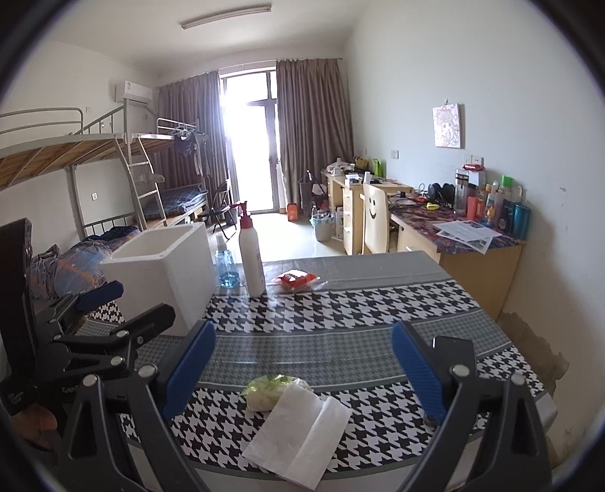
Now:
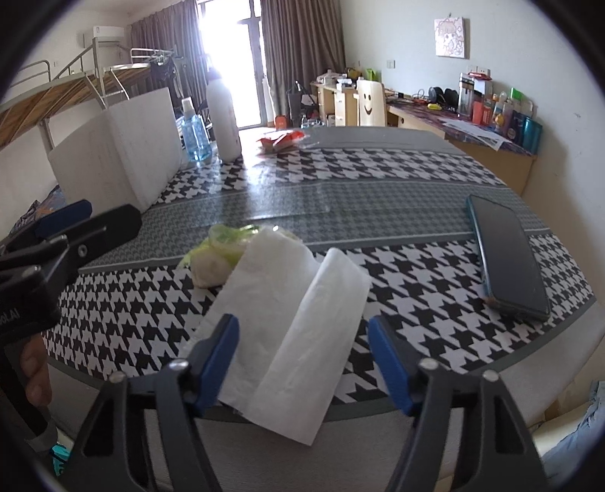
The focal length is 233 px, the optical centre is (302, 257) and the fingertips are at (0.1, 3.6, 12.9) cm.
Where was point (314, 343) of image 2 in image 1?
[317, 445]
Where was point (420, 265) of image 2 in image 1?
[384, 400]
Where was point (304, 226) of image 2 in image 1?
[314, 372]
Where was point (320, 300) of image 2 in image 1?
[322, 425]
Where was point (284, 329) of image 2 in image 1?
[303, 439]
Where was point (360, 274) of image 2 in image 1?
[345, 409]
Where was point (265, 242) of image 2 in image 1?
[292, 392]
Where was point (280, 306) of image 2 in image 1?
[300, 426]
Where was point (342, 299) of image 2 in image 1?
[333, 424]
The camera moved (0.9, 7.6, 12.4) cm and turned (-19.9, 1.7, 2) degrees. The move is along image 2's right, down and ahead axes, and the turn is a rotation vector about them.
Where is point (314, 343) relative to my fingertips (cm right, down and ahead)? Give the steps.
Same point in image 1: (317, 445)
Lens distortion: too large to triangulate
Depth ≈ 10.9 cm
Right of the camera ≈ 0.6 cm
Down from the camera ≈ 4.2 cm
Offset = (right, down, depth) − fingertips = (0.6, 4.2, 10.9) − (0.1, 3.6, 12.9) = (0.5, 0.6, -2.0) cm
Between the fingers? yes
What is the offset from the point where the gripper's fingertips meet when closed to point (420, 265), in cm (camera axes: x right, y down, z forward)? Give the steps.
Same point in image 1: (384, 400)
Lens distortion: too large to triangulate
Depth ≈ 16.1 cm
Right of the camera ≈ 9.0 cm
Down from the camera ≈ 0.6 cm
Offset = (right, down, depth) − fingertips = (9.0, 0.6, 16.1) − (0.1, 3.6, 12.9) = (8.9, -3.0, 3.2) cm
Between the fingers? no
